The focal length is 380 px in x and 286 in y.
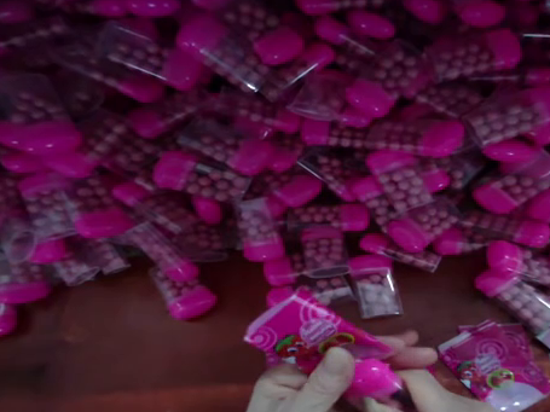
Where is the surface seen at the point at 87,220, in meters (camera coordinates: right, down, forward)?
(-0.139, 0.016, 0.312)

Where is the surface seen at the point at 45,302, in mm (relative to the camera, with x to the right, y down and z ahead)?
(-205, 118, 371)

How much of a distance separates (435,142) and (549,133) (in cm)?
9.6

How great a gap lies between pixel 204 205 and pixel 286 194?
0.227 feet

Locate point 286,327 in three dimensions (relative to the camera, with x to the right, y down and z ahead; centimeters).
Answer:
(0.6, 7.9, 18.0)

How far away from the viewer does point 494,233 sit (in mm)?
300

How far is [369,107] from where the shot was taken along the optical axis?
0.299 metres

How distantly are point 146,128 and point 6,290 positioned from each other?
22.3 cm

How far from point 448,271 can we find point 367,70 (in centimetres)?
22.5

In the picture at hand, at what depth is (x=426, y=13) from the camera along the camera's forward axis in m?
0.288

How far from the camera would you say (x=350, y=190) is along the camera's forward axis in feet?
1.064

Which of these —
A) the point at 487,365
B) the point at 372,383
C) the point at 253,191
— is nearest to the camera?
the point at 372,383

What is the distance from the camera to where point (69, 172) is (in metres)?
0.302

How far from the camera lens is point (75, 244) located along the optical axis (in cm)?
37.5

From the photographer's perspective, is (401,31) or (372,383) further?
(401,31)

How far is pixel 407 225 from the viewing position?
0.295 metres

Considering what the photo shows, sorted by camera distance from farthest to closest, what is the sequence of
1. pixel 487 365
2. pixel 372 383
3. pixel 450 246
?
pixel 450 246
pixel 487 365
pixel 372 383

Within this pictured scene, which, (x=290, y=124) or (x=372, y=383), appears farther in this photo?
(x=290, y=124)

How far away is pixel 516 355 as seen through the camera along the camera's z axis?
0.816 feet

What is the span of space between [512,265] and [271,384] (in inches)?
8.15

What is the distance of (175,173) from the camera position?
305mm

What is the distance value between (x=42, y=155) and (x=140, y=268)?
0.459ft

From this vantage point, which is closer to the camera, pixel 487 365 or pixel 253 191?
pixel 487 365
